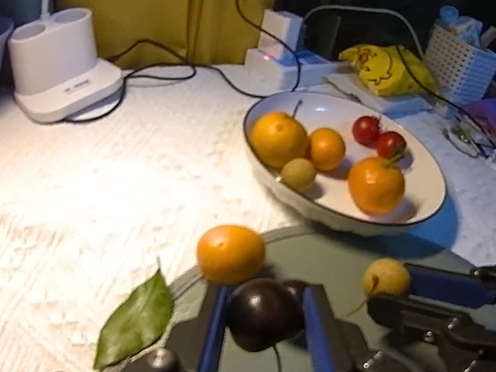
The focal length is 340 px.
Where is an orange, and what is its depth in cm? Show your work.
Position in the image: (229, 251)
Endpoints: (196, 254), (265, 254)
Span in pixels = 265 - 196 = 69 px
Physical span ≈ 3.5 cm
Depth = focal length * physical span / span in pixels = 340 * 3.5 / 69 = 17.2 cm
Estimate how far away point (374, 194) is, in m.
0.23
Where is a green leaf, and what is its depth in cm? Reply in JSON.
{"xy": [139, 322], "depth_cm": 15.8}
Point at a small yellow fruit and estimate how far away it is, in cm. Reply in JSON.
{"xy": [387, 276], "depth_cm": 16.6}
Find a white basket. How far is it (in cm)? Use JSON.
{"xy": [462, 69], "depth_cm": 42.4}
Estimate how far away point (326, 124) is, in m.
0.33
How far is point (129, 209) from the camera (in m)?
0.21
